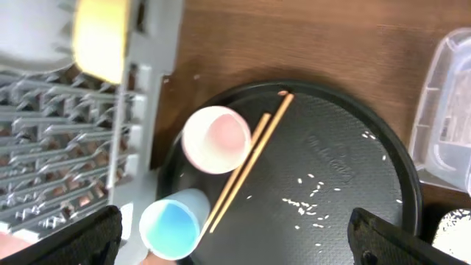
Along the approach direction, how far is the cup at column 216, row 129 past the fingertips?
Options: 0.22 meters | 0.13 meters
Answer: 0.22 meters
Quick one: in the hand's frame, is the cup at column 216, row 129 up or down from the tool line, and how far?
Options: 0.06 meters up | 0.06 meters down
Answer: 0.06 meters down
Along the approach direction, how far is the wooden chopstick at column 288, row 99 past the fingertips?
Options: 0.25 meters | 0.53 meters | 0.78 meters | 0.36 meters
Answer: 0.25 meters
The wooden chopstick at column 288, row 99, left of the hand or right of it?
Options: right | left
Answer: right
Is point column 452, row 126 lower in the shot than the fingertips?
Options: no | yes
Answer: no
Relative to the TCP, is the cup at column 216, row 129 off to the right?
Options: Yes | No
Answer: No
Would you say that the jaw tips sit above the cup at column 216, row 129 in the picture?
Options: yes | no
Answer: no
